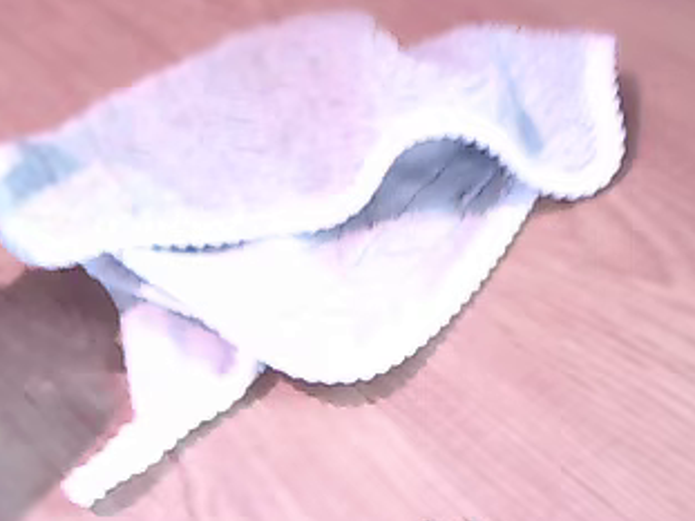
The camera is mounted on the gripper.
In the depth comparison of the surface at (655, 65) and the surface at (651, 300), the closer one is the surface at (651, 300).
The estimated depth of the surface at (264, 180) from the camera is 38.7 cm.
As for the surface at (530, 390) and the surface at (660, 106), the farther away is the surface at (660, 106).
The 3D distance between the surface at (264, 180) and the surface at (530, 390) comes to 13.4 cm.
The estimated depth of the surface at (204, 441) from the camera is 33.9 cm.
